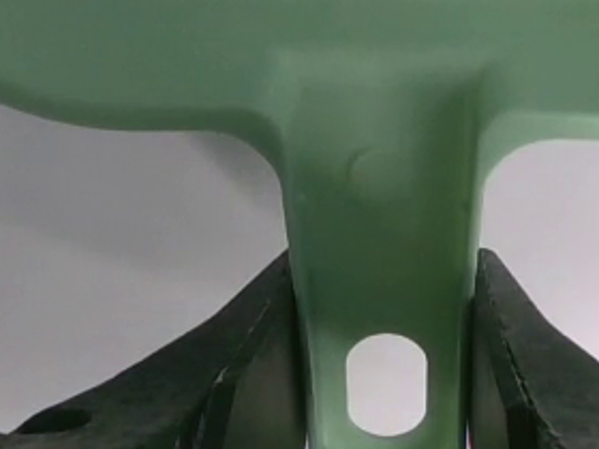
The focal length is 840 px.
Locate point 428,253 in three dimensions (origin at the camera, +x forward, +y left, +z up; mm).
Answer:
(121, -19, -4)

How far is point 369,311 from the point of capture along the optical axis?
125mm

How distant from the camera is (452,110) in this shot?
115 millimetres

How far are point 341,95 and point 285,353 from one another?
1.41 inches

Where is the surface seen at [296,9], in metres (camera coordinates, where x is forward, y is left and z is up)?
(0.127, 0.000, 0.033)

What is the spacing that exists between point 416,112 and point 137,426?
0.06 metres

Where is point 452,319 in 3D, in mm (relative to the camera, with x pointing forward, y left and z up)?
(126, -23, -14)

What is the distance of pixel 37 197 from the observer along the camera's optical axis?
203mm

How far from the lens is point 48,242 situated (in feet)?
0.68

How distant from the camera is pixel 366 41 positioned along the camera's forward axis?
0.12m

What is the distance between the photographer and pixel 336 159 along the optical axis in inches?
4.62

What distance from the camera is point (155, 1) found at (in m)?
0.13

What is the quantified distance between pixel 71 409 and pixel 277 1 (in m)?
0.07

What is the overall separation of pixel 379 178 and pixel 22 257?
0.395 feet

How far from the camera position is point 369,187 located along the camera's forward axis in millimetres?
118

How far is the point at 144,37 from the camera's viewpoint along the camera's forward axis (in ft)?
0.43
